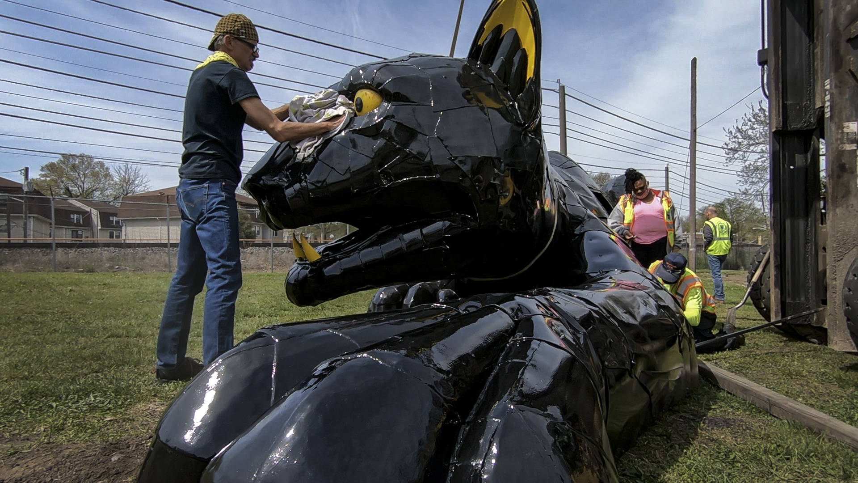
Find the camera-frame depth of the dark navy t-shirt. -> The dark navy t-shirt sits about 10 ft away.
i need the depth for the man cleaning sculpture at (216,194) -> Approximately 10 ft.
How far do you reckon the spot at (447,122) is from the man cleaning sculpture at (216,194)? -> Close to 5 ft.
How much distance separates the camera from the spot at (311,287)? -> 7 ft.
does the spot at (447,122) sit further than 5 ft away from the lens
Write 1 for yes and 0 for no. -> 1
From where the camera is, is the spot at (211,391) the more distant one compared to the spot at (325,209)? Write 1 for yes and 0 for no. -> 0
